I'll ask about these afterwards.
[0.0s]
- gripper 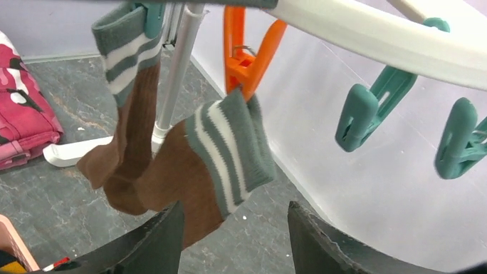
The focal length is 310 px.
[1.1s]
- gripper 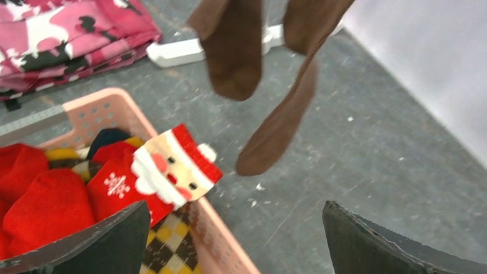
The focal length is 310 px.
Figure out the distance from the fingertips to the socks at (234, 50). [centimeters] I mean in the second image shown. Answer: about 21.0cm
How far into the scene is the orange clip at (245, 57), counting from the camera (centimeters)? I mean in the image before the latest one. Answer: about 15.6cm
